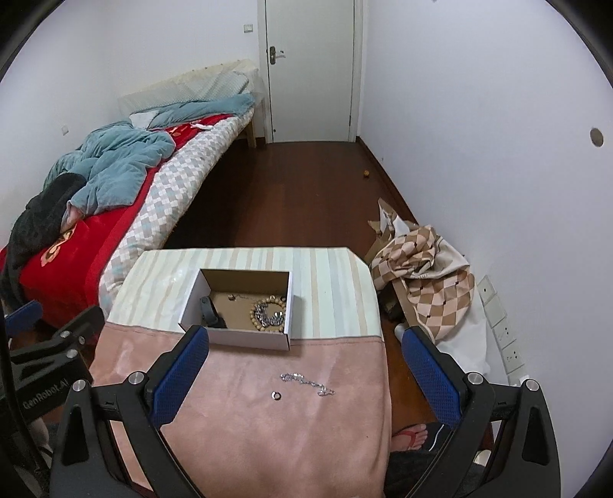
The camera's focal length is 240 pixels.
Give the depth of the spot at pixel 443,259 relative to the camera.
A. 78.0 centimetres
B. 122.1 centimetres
A
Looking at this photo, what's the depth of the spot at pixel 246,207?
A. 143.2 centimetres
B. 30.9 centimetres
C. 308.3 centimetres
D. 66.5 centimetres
A
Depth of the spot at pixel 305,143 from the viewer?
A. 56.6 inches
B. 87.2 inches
B
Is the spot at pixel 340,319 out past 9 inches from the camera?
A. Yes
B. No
A
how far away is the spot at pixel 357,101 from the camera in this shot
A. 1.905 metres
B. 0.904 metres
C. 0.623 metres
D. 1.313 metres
A
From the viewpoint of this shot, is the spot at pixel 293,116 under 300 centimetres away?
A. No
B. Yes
B
